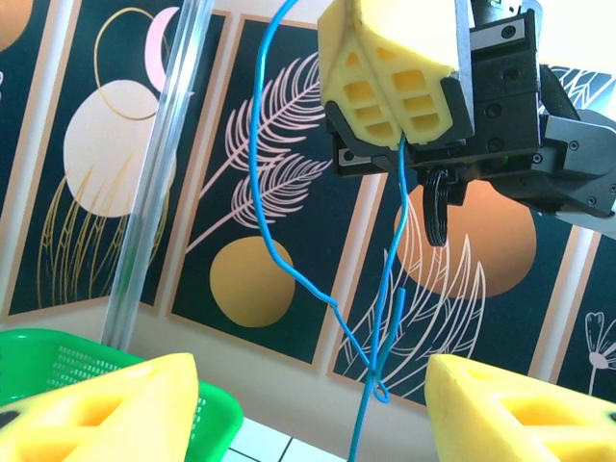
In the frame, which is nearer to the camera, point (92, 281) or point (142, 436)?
point (142, 436)

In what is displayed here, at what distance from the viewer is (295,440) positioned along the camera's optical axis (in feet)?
2.116

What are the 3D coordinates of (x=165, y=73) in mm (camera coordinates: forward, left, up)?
(743, 277, 314)

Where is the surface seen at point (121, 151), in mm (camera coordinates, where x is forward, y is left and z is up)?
(693, 338, 149)

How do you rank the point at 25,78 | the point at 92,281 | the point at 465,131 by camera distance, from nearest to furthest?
the point at 465,131, the point at 25,78, the point at 92,281

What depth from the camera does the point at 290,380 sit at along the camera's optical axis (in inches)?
28.30

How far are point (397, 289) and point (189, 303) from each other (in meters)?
0.415

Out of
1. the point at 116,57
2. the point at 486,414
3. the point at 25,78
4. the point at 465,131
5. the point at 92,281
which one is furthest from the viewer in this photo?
the point at 92,281

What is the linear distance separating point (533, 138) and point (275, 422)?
0.707 metres

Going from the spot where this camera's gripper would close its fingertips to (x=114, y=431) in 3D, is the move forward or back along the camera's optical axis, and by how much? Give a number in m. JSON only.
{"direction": "back", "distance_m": 0.034}

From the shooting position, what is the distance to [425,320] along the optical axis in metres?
0.663

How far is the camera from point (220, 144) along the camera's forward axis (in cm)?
75.9

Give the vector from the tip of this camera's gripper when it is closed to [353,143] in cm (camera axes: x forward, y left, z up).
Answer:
(7.5, -2.0, 7.4)

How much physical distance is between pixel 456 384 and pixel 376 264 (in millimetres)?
617

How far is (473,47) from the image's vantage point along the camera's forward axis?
0.175m

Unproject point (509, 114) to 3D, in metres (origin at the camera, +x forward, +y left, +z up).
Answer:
(0.163, -0.088, 0.051)

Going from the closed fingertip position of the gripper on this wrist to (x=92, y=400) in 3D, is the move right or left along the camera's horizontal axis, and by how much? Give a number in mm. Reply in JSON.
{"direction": "left", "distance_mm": 42}

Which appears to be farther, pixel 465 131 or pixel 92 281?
pixel 92 281

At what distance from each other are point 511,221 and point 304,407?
0.495 m

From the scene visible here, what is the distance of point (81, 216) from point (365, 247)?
19.58 inches

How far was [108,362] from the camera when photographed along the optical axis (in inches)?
22.13

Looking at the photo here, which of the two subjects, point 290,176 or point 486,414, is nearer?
point 486,414

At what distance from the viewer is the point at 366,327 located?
0.688 m

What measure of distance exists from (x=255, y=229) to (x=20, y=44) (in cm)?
44.0

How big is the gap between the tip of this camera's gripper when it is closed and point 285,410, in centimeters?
69.4

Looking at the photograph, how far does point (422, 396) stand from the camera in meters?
0.661

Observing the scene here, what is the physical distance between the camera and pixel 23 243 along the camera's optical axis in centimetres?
55.9
